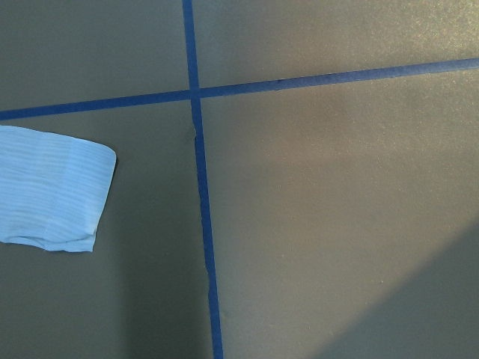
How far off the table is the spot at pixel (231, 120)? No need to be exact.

It's 0cm up.

